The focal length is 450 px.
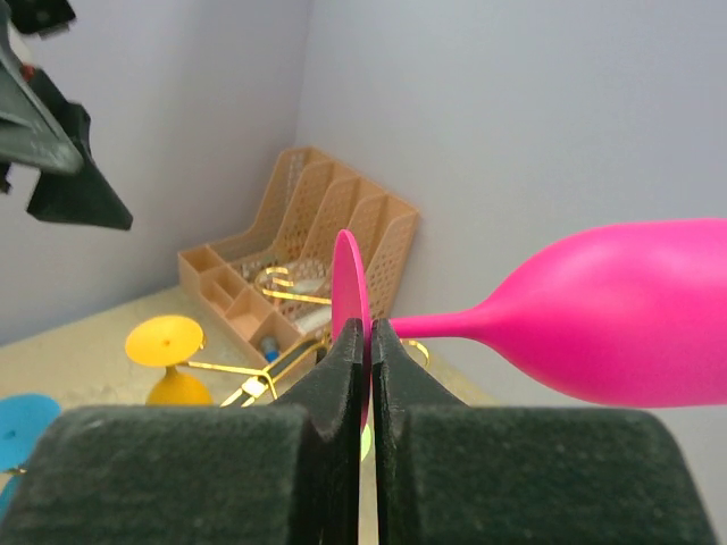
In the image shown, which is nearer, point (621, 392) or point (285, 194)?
point (621, 392)

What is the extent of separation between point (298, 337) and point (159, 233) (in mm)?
373

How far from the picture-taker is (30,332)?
800 mm

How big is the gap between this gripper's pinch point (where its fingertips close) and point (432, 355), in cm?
81.0

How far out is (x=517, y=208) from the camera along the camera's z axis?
728mm

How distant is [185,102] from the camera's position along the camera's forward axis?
79.7 centimetres

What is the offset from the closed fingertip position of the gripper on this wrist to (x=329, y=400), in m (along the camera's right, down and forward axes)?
(-0.006, 0.006, -0.068)

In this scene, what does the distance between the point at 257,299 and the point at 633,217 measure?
0.637 meters

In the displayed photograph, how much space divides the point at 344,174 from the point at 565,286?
2.711 feet

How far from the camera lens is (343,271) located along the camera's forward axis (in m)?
0.169

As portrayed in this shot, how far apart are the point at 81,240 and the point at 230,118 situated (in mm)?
357

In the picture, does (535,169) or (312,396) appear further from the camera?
(535,169)

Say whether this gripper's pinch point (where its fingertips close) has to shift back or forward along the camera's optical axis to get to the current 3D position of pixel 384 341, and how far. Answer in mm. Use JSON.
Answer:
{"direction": "back", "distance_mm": 31}

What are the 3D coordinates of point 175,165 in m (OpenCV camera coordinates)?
(-0.374, -0.217, 0.847)

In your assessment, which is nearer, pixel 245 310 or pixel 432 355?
pixel 245 310

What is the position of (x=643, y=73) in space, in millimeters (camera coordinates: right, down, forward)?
(345, -260, 557)

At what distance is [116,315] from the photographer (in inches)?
33.40

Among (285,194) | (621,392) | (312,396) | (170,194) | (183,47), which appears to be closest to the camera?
(312,396)

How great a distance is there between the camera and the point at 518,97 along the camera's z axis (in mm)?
669

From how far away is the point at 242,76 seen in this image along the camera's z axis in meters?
0.853

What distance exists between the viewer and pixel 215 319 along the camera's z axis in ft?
2.849

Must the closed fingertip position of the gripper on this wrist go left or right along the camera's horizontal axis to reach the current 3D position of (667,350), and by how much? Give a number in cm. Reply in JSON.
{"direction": "right", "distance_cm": 10.4}

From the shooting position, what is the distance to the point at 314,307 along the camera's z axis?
91.3 cm

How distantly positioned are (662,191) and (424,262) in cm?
42.7

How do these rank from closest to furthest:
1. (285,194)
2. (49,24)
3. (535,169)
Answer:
1. (49,24)
2. (535,169)
3. (285,194)

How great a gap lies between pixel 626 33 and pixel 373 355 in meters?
0.640

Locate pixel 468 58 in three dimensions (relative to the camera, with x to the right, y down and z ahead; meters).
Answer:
(0.154, -0.349, 0.701)
